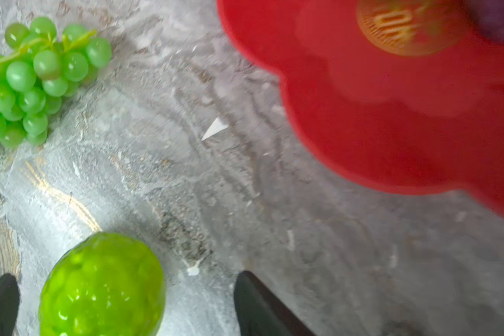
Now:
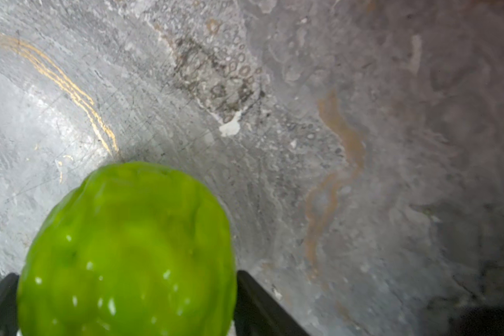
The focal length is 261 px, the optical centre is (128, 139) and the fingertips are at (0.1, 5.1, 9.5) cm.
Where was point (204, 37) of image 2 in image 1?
[177, 213]
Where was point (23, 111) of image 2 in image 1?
[66, 241]
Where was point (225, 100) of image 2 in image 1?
[190, 252]
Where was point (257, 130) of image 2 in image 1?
[209, 274]
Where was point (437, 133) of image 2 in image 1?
[311, 290]
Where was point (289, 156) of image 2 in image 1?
[229, 294]
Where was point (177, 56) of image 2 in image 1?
[163, 221]
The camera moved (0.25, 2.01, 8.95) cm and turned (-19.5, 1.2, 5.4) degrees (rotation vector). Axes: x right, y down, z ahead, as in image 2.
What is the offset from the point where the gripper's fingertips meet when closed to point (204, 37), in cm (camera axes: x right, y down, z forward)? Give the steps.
In image 1: (177, 213)
Lens distortion: small, but non-square pixels can throw off triangulation
Depth ≈ 10.8 cm
Right of the camera ≈ 3.1 cm
Down from the camera ≈ -3.9 cm
Offset = (right, down, depth) - fingertips = (3.1, -3.9, 10.8) - (0.1, 5.1, 9.5) = (3.0, -9.0, 1.3) cm
If I closed now, would that point be between the fingertips? no
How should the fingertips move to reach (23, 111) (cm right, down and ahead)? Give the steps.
In image 1: (66, 241)
Lens distortion: small
Without the rotation = (66, 241) rotated by (19.5, -1.2, -5.4) degrees = (70, 153)
Shift in x = 70 - 23 = 47 px
Pixels from centre = 70 - 128 = -58 px
Depth = (focal length * move right - pixels from centre * move ahead) / shift = (261 * 0.25 - (-58) * 8.95) / 47 = (65.25 - (-519.1)) / 47 = 584.35 / 47 = 12.4 cm
Right of the camera = (x - centre x) * depth / focal length = (23 - 128) * 12.4 / 261 = -5.0 cm
Down from the camera = (y - centre y) * depth / focal length = (111 - 139) * 12.4 / 261 = -1.3 cm
Offset = (right, down, depth) - fingertips = (-5.0, -1.3, 12.4) - (0.1, 5.1, 9.5) = (-5.1, -6.4, 2.9) cm
If I closed now, would that point be between the fingertips? no
